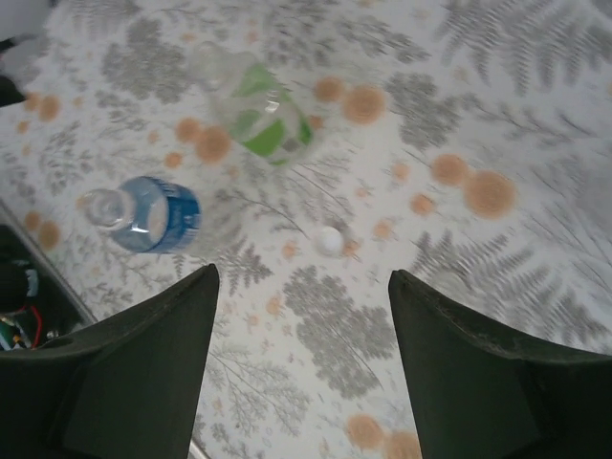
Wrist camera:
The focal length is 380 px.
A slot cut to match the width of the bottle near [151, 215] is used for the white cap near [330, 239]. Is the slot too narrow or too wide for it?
too wide
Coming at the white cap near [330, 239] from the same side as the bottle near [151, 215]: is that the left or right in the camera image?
left
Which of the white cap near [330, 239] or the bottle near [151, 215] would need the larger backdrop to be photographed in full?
the bottle
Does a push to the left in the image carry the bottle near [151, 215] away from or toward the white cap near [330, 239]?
away from
